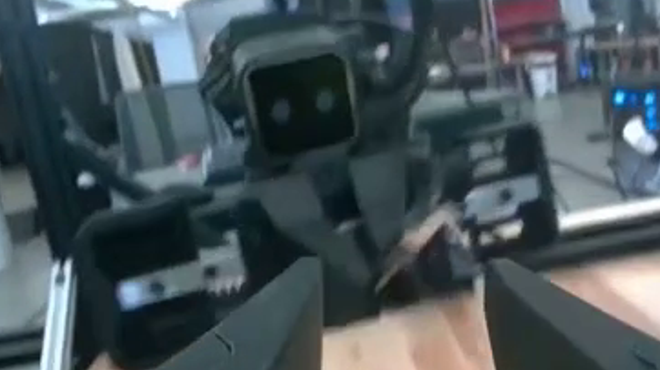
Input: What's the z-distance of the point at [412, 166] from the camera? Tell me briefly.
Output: The distance from the camera to the point at [412, 166] is 24.0 centimeters.
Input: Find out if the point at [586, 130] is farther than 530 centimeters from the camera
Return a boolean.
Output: false
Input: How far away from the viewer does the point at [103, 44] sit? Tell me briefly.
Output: Along the camera's viewing axis, the point at [103, 44] is 342.7 centimeters out.
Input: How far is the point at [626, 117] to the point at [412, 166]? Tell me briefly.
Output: The point at [412, 166] lies at a distance from the point at [626, 117] of about 371.6 centimeters.
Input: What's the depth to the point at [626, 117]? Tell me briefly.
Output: The camera is separated from the point at [626, 117] by 349.3 centimeters.
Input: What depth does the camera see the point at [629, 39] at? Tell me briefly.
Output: From the lens, the point at [629, 39] is about 379.1 centimeters away.
